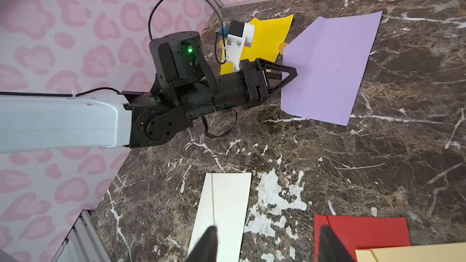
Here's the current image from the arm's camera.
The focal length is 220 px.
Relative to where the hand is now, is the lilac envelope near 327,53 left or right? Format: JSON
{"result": "right"}

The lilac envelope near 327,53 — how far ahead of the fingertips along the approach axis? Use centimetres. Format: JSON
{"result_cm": 36.9}

